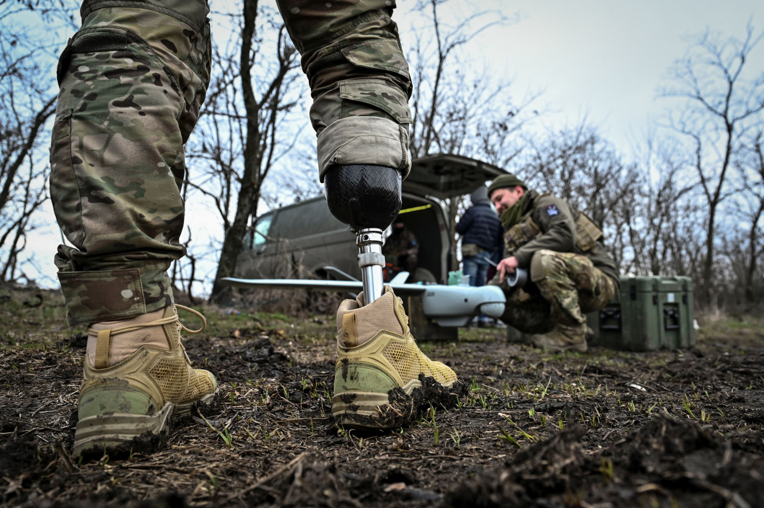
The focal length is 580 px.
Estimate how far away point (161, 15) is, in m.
0.818
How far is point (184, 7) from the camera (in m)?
0.837
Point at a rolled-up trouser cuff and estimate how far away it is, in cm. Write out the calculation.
Location: (114, 292)
Opposite edges: (66, 299), (170, 285)
Apparent size = √((170 − 66)² + (299 − 285)²) = 105 px
Actual size ≈ 14.2 cm
Distance from the camera = focal length × actual size / apparent size = 580 × 14.2 / 105 = 78.4 cm
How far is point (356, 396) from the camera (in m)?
0.851
